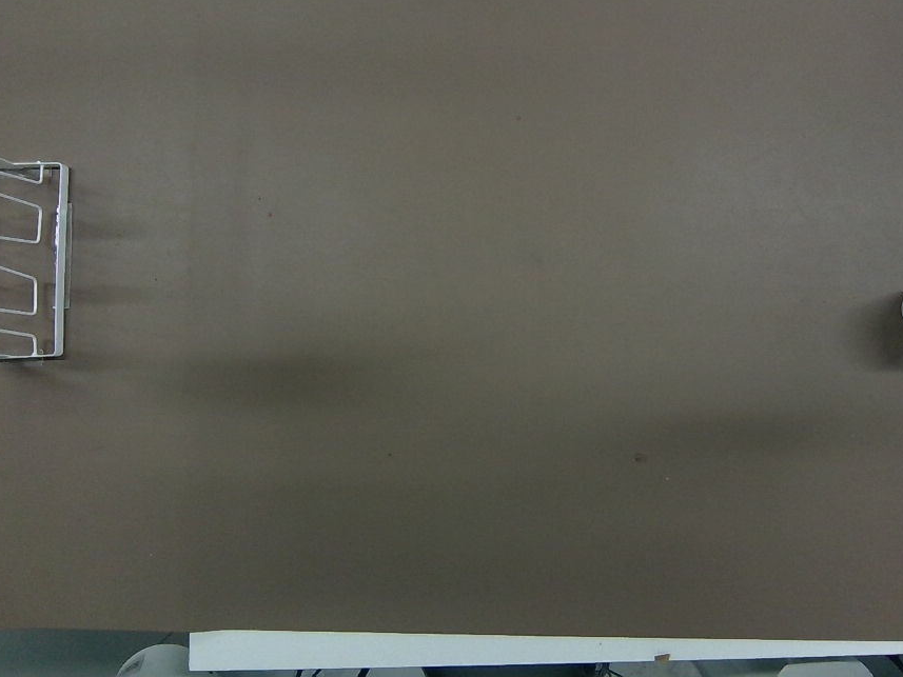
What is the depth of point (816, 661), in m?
0.90
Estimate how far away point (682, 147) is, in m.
0.87
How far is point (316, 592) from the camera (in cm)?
81.9
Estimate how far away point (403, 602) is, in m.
0.82
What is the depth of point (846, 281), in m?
0.85
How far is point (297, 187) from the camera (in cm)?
86.5
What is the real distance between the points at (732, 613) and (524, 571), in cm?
24.2
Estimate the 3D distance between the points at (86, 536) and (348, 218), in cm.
46.8
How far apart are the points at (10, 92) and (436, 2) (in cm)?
53.2
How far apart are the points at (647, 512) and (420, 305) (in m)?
0.36
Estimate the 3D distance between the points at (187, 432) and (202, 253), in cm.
20.9
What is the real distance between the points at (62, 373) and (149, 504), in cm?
18.6
